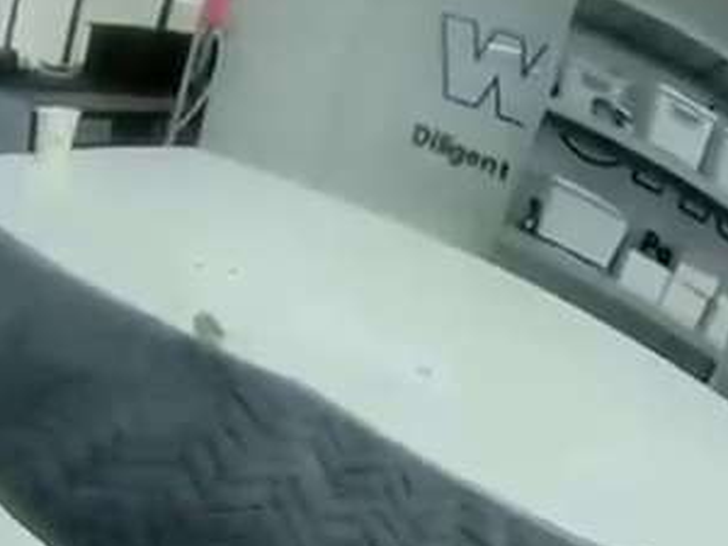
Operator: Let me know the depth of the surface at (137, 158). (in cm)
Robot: 85.6 cm
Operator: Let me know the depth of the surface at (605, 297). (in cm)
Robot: 237.9 cm
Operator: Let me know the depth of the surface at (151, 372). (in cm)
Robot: 27.8 cm
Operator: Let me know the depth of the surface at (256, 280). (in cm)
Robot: 49.4 cm
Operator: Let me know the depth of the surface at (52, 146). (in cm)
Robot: 67.4 cm
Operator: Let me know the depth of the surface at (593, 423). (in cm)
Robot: 47.7 cm
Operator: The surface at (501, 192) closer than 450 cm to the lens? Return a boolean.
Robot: true
